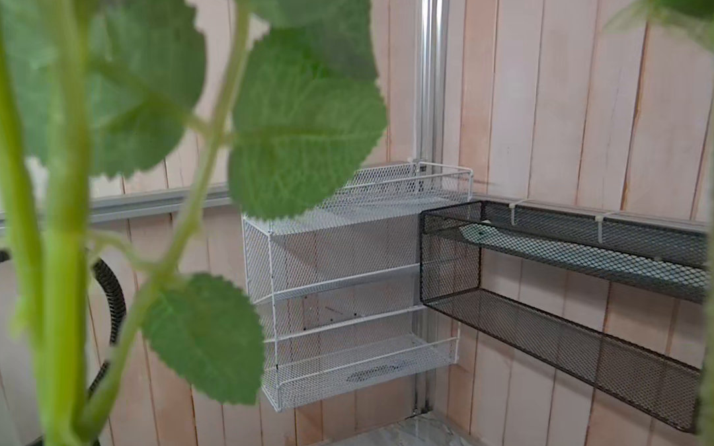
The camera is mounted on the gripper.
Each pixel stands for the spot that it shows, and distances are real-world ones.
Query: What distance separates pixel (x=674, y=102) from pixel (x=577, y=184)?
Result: Around 12.1cm.
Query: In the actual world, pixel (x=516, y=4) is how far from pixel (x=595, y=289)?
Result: Around 37.3cm, point to point.
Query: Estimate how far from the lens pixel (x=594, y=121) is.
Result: 64.4cm, roughly.
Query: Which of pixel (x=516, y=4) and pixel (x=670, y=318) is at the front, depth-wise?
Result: Should be pixel (x=670, y=318).
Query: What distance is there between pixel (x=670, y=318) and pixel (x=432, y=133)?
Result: Roughly 40.0cm in a straight line.
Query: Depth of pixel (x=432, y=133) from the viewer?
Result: Its depth is about 82.8cm.
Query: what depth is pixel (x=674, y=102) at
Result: Roughly 58.0cm from the viewpoint.
